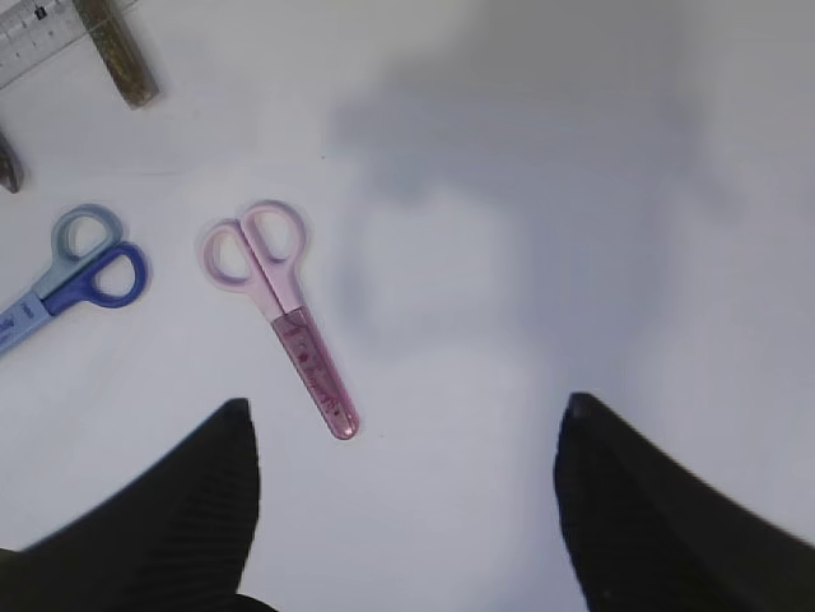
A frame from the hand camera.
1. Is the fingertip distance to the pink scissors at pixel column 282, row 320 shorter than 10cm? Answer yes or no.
no
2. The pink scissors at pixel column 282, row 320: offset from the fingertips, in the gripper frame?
left: 5.7cm, down: 7.1cm, forward: 17.3cm
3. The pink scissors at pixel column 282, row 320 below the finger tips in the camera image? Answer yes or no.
no
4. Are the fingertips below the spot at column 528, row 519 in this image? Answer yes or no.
no
